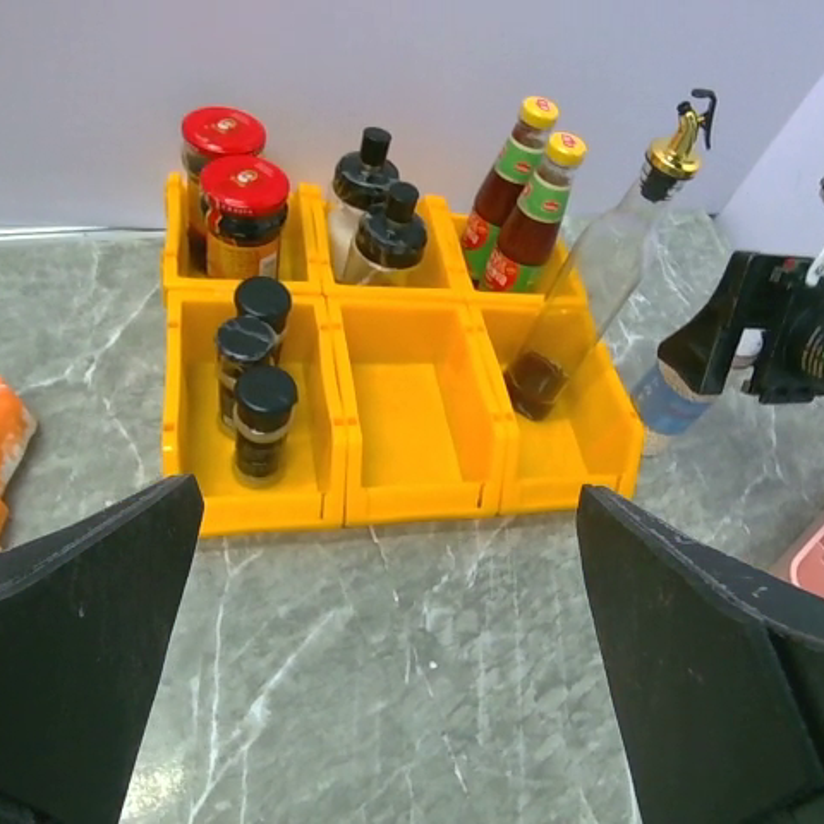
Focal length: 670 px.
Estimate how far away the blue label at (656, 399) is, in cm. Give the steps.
True size ≈ 5.6 cm
Edge pixels: (635, 386), (693, 421)
Apparent size = √((693 − 635)² + (421 − 386)²) = 68 px
Depth = focal length × true size / apparent size = 670 × 5.6 / 68 = 55.2 cm
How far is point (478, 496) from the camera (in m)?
0.512
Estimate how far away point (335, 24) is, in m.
0.547
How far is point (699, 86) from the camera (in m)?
0.725
